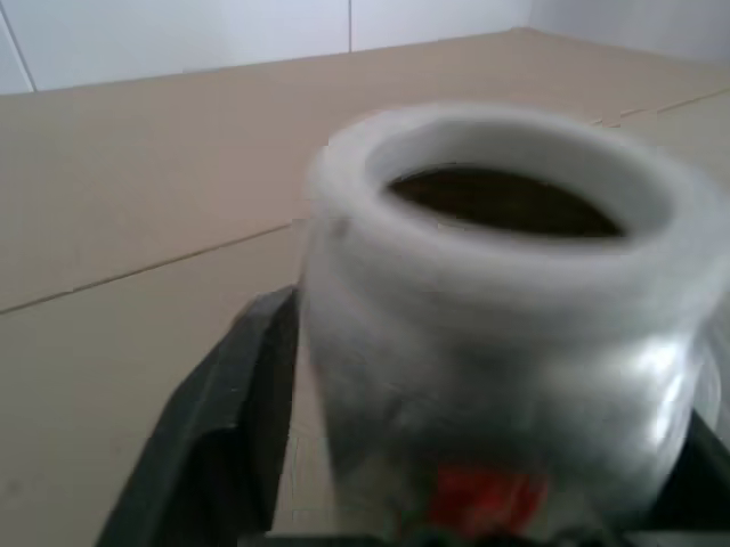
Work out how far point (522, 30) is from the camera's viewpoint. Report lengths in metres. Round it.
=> 0.82 metres.
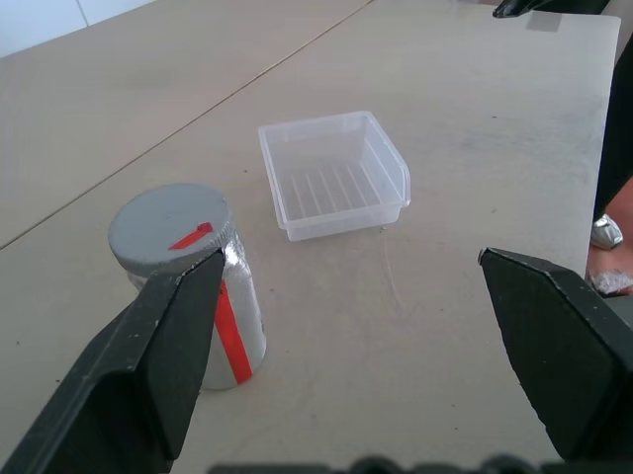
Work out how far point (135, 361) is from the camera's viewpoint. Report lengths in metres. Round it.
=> 0.06 metres.
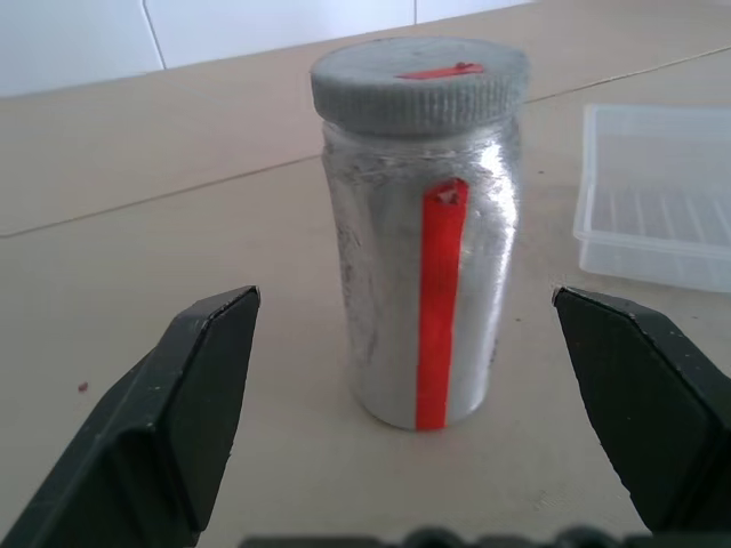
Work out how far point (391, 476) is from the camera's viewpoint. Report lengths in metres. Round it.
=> 0.14 metres.
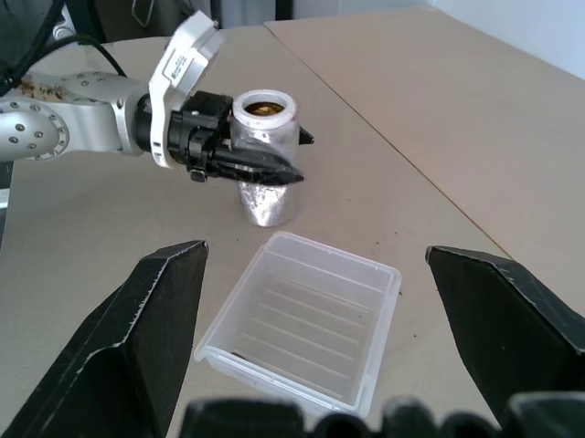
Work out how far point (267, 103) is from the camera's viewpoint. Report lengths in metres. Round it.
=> 0.29 metres.
